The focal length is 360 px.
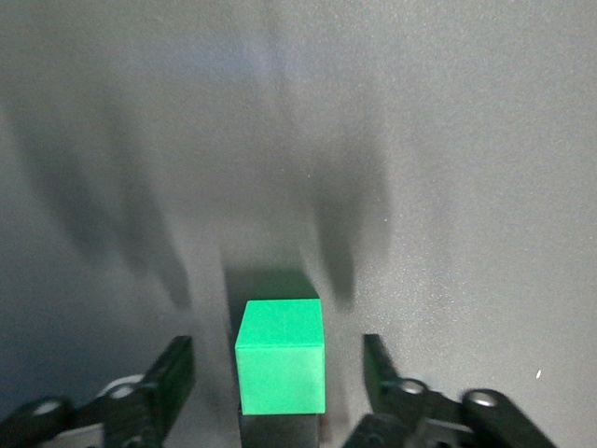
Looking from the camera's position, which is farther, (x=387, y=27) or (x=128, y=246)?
(x=128, y=246)

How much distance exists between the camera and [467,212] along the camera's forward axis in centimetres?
15.5

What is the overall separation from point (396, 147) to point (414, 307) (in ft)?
0.249

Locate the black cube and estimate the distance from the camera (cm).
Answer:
(278, 434), 14.9 cm

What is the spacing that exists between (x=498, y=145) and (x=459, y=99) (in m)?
0.025

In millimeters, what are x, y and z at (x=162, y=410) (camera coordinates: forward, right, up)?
(124, -48, -63)

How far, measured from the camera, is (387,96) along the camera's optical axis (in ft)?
0.464

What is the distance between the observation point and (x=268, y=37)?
5.37 inches

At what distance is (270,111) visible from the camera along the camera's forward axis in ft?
0.476

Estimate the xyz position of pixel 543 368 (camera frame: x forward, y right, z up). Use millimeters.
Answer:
(180, 122, -70)

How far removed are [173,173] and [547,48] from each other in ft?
0.507

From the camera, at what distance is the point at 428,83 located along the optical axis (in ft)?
0.457

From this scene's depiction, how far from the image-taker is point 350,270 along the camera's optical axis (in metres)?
0.167

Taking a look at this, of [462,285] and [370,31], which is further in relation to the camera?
[462,285]

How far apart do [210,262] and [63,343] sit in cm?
9.5

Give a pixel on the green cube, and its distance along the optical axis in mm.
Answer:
(280, 354), 133 mm

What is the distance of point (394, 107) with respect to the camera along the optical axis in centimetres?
14.3

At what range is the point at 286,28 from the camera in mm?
135
